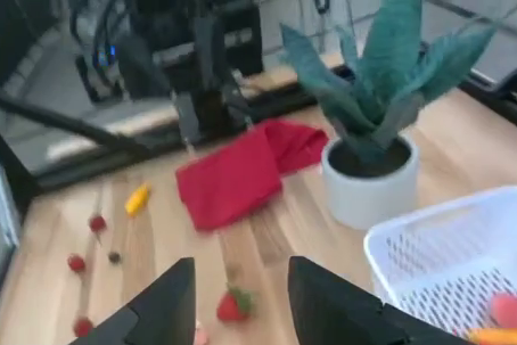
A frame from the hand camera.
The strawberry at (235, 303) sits 37.9 centimeters from the camera.
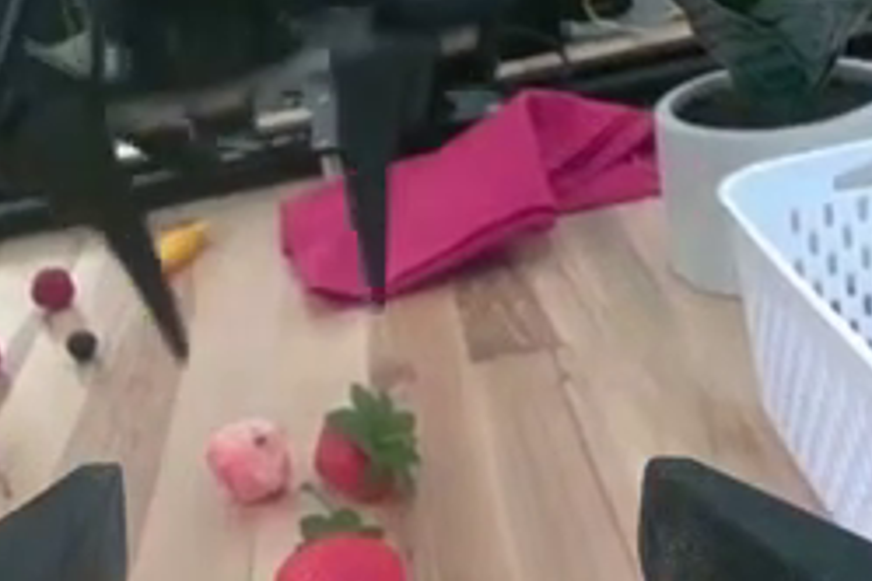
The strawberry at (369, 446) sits 39.9 centimeters from the camera.
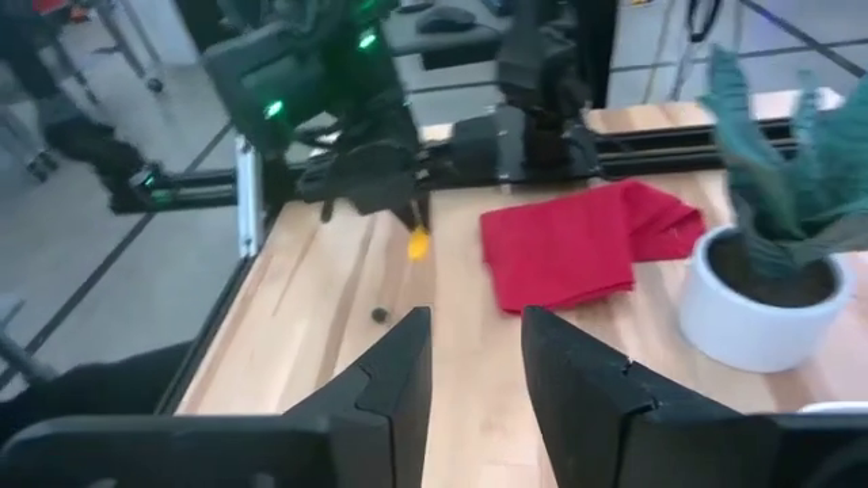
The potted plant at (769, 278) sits 32.6 centimeters from the camera.
